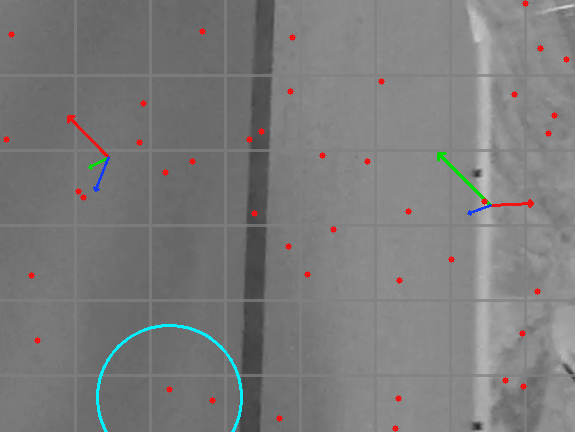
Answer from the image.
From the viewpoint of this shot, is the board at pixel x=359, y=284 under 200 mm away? yes
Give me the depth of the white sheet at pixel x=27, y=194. approximately 161 mm
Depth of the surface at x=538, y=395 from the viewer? approximately 482 mm
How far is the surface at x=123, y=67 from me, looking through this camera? approximately 187 mm
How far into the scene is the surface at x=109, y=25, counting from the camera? approximately 185 mm
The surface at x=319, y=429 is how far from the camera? approximately 101 mm
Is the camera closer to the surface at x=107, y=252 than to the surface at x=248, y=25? yes
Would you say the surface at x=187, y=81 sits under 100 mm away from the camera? no
